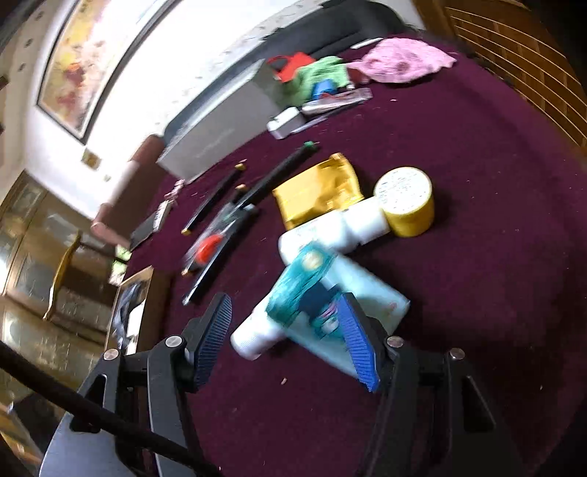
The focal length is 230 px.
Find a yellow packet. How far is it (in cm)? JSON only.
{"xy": [319, 191], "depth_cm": 18.5}
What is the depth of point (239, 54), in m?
1.095
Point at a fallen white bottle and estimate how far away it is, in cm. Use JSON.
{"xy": [253, 336], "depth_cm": 15.3}
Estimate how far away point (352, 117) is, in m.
0.249
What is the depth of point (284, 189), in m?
0.209
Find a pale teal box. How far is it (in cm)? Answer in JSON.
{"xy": [374, 294], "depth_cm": 11.6}
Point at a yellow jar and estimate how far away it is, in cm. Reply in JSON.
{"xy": [407, 206], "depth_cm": 12.3}
